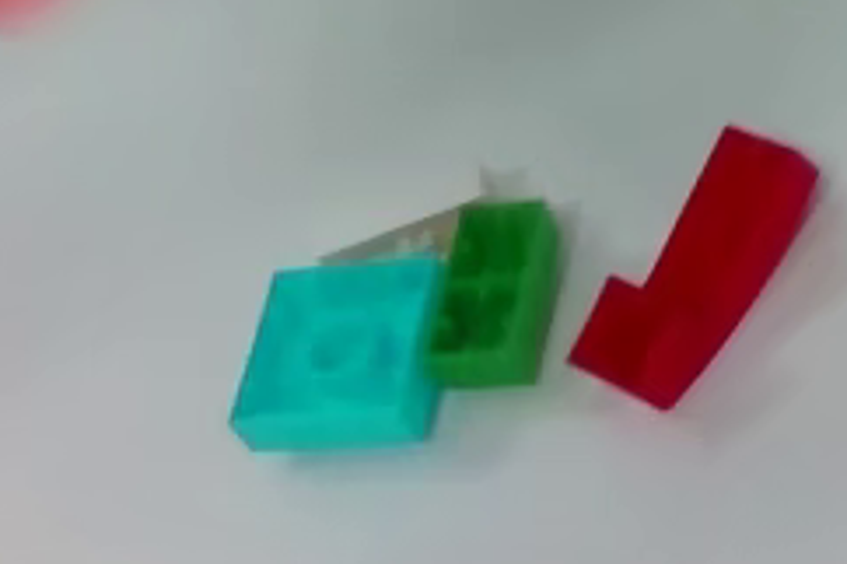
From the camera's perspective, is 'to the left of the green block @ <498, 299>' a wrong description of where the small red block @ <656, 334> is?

yes

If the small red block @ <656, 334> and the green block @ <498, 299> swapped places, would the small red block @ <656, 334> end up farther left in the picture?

yes

